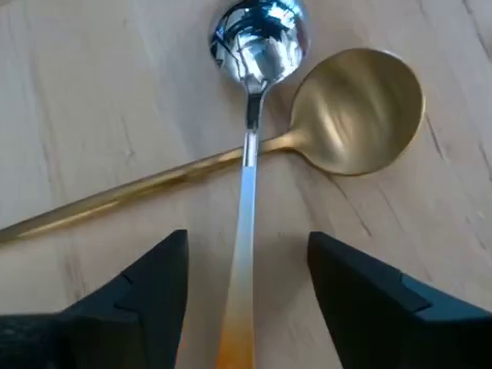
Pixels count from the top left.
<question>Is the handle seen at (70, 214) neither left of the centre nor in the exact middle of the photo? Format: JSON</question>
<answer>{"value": "no"}</answer>
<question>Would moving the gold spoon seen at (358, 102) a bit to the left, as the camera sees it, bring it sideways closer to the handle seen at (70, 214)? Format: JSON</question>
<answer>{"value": "yes"}</answer>
